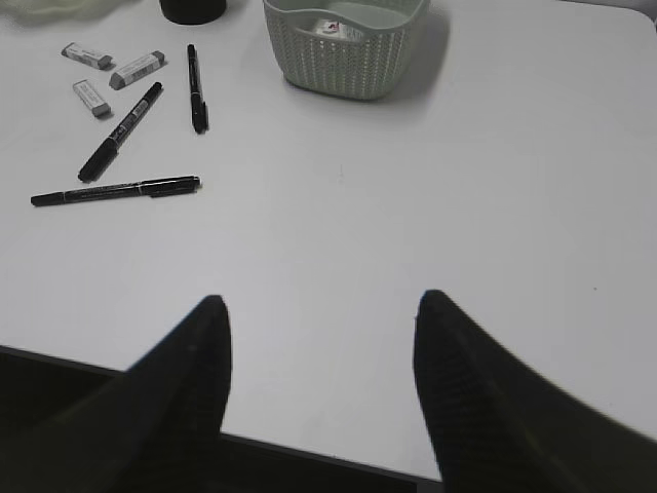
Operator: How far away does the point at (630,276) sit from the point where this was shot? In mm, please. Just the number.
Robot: 387
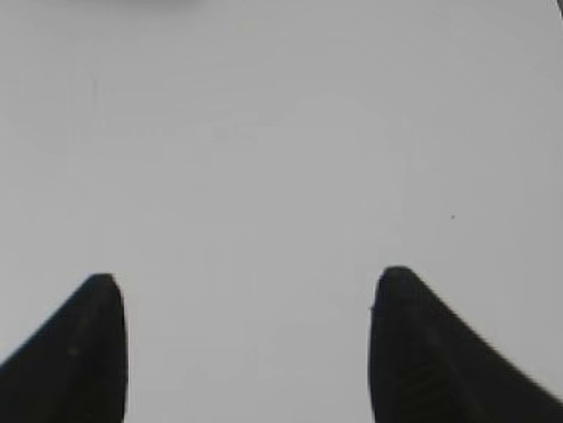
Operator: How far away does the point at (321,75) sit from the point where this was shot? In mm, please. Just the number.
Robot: 462
